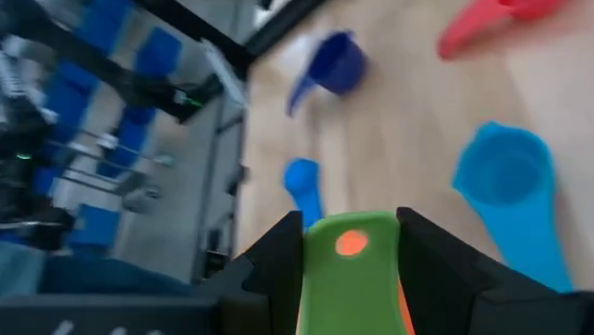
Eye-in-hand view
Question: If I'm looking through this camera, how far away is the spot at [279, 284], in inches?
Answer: Approximately 2.8 in.

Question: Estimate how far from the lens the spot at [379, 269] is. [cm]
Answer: It's about 9.6 cm away.

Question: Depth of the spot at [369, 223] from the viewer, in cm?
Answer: 9.3 cm.

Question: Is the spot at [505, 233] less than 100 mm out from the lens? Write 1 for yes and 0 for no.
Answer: 0

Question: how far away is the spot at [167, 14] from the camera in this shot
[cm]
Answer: 62.1 cm or so.

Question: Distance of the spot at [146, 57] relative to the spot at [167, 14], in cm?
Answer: I'd say 318.4 cm.

